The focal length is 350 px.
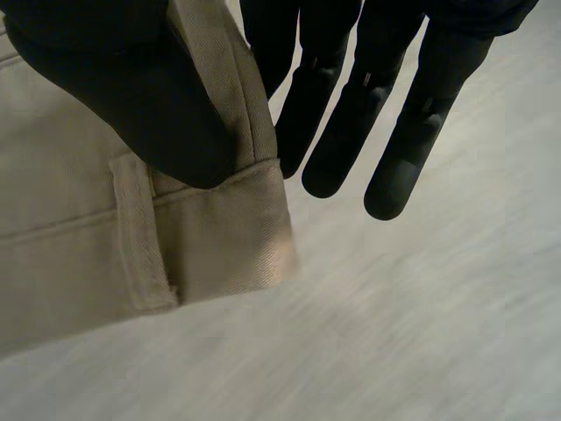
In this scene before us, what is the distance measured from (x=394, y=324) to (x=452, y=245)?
165mm

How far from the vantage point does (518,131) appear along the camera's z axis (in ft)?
2.09

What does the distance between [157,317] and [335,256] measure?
0.898 ft

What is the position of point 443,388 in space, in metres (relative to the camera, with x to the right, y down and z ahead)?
(0.250, 0.273, 0.515)

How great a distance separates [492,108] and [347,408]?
0.57 m

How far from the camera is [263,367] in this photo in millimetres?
489

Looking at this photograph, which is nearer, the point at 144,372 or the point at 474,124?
the point at 144,372

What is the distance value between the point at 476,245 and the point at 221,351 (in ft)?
1.45

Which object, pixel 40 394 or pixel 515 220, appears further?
pixel 515 220

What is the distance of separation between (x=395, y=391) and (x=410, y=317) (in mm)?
109

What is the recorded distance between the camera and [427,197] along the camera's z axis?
1.903 ft

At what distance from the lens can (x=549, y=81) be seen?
2.128 feet

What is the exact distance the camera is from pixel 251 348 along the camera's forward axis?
19.34 inches

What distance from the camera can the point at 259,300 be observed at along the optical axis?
504 mm

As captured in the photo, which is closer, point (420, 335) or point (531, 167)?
point (420, 335)

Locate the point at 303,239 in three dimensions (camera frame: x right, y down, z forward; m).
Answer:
(0.040, 0.048, 0.527)

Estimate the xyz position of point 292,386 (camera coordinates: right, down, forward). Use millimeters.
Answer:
(21, 254, 489)

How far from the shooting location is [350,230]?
21.20 inches

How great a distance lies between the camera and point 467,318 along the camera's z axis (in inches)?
21.11

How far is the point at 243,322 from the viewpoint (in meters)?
0.50

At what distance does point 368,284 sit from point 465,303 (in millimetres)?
162
